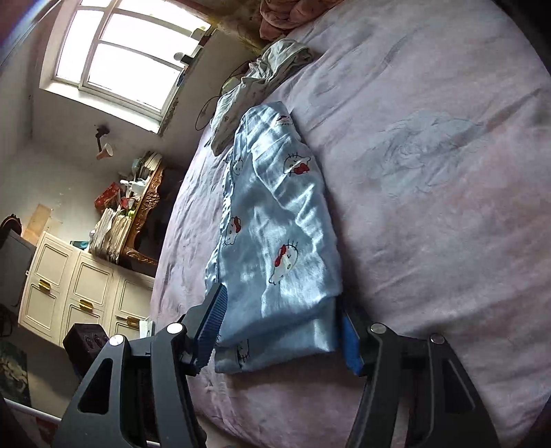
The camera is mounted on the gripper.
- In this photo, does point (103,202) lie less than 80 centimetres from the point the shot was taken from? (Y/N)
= N.
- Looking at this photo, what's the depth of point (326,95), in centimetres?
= 20.9
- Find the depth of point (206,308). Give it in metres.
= 0.095
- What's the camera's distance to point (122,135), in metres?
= 1.278
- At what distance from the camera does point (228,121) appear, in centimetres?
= 45.6
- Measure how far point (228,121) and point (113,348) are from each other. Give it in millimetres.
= 512
